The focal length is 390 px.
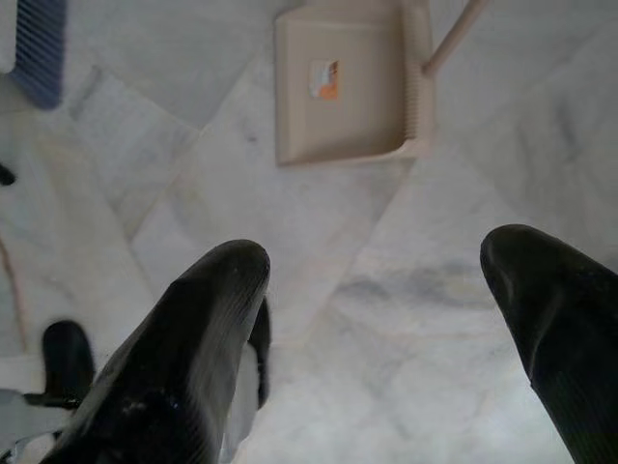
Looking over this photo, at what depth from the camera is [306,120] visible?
2.147 feet

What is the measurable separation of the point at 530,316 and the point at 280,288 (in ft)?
1.992

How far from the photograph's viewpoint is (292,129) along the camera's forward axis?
0.654 meters

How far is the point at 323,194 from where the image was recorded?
0.672m

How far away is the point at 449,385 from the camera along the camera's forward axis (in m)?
0.691

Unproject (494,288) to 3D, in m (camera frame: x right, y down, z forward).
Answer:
(0.043, 0.014, 0.092)

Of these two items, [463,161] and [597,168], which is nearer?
[463,161]

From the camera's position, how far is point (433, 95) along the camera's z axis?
59.3 cm

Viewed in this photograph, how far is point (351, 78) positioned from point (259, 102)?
15.9 centimetres

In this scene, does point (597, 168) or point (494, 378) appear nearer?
point (494, 378)

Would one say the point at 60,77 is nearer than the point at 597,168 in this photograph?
Yes

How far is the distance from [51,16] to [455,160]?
69.8 centimetres

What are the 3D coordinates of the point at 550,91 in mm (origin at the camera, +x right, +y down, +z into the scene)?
(498, -284, 816)

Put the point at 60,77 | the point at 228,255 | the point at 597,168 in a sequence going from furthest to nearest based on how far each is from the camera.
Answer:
the point at 597,168 → the point at 60,77 → the point at 228,255

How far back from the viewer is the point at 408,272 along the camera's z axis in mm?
684

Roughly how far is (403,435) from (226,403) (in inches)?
28.16

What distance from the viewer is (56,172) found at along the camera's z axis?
0.645 m

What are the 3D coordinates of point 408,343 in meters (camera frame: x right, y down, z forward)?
(0.170, 0.200, 0.685)

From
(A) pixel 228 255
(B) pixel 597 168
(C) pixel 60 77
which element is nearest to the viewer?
(A) pixel 228 255

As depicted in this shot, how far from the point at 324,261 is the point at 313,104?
262 mm

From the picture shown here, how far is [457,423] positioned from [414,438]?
0.080m

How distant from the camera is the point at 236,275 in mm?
84

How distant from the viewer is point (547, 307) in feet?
0.234
